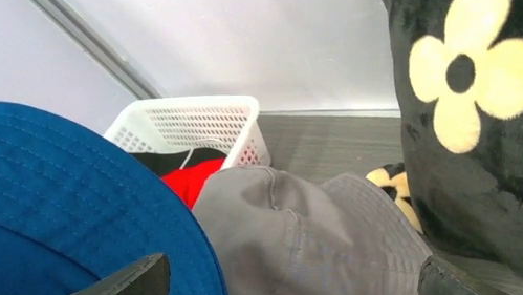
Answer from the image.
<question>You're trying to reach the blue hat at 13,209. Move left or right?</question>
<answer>Confirmed: left.</answer>
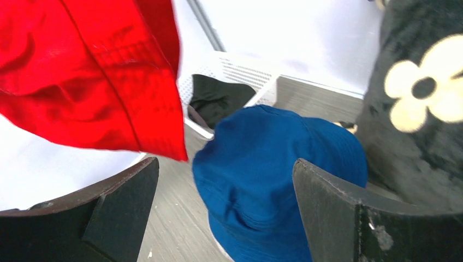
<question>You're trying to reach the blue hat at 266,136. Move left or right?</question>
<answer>Confirmed: right.</answer>
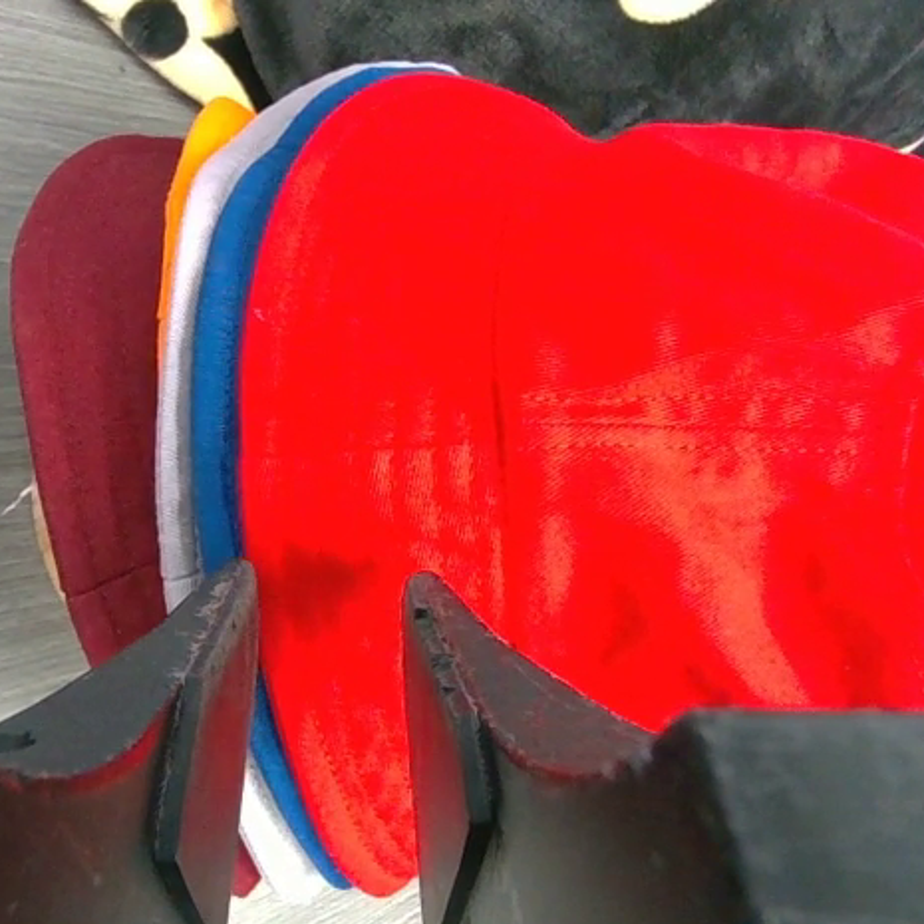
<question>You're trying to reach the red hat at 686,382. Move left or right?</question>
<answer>Confirmed: right.</answer>
